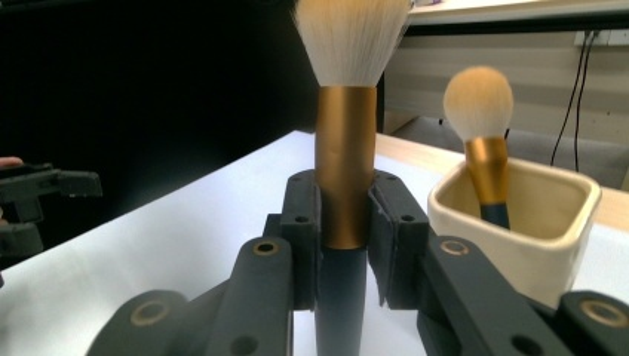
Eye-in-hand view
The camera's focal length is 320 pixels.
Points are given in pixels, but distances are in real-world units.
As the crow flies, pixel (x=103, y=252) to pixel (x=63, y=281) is 0.049 m.
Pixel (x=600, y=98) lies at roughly 1.107 m from the camera.
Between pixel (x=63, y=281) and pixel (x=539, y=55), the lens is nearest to pixel (x=63, y=281).
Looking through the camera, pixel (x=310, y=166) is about 0.504 m away.
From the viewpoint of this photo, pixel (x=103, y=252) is 0.409 m away.
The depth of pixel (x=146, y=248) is 0.401 m.
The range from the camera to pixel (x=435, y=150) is 0.523 m.
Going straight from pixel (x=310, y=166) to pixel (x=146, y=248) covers 0.253 m.
